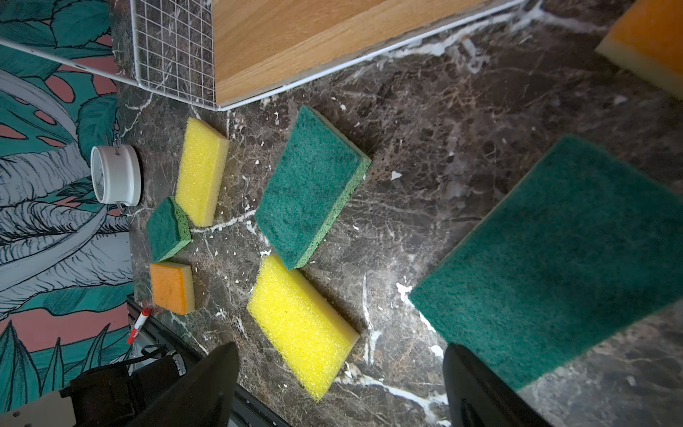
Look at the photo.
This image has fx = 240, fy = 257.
**Question:** Would the dark green sponge at [567, 264] be on the right or left hand side of a person facing the camera head-on?
**Answer:** left

**Question:** So that the arms' paths don't cross, which object should the right-hand arm in the image handle, the yellow sponge at [311, 335] or the dark green sponge at [567, 264]?
**Answer:** the dark green sponge

**Question:** Sweeping a ruler's edge bottom-to-top across the picture, which object does it meet first, the dark green sponge at [567, 264] or the small green sponge at [323, 165]?
**Answer:** the dark green sponge

